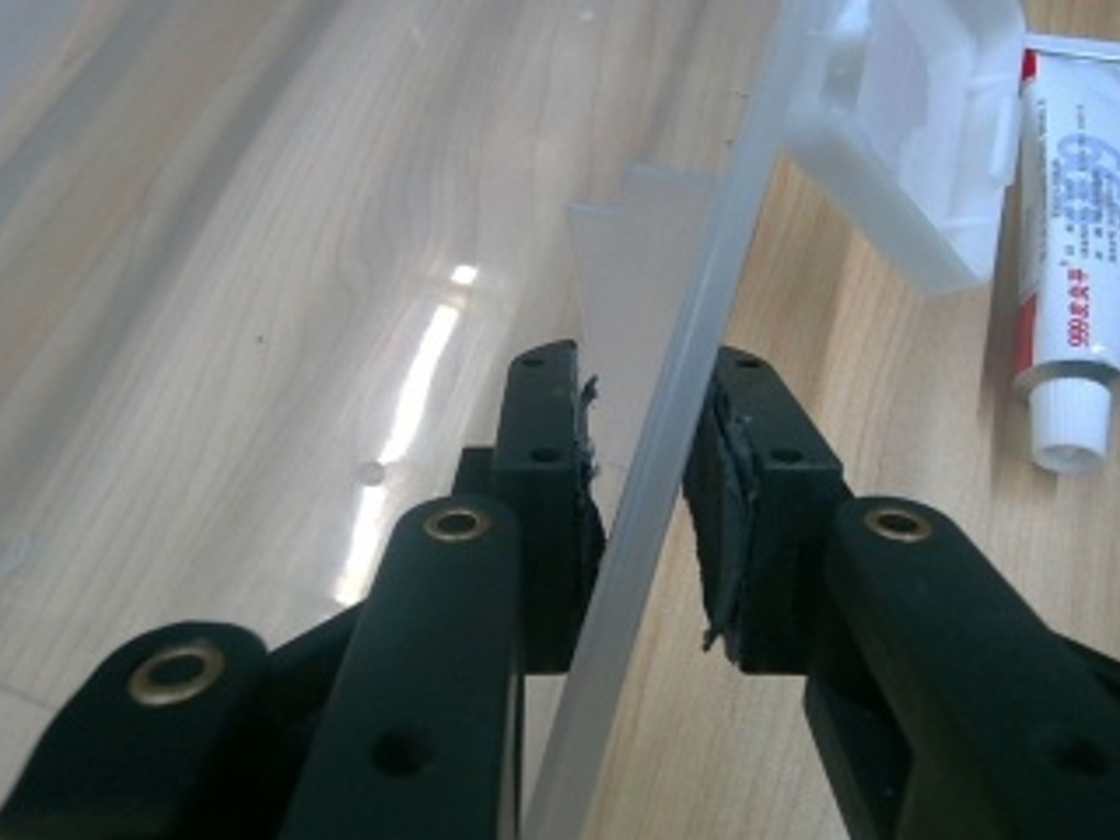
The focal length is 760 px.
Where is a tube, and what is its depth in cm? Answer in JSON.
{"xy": [1083, 75], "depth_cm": 20.1}
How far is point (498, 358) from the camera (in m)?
0.192
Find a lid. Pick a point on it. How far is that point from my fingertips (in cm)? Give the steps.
Where the fingertips would meet: pixel (649, 433), depth ≈ 11.2 cm
Lid: pixel (1069, 400), depth ≈ 15.7 cm
Ahead = object depth − fingertip depth = 15.7 − 11.2 = 4.5 cm
Right of the fingertips ≈ 9.2 cm
Down from the fingertips ≈ -0.6 cm
Total distance = √(ahead² + right² + down²) = √(4.5² + 9.2² + (-0.6)²) = 10.3 cm
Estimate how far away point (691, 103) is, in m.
0.221
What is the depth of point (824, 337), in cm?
18.7
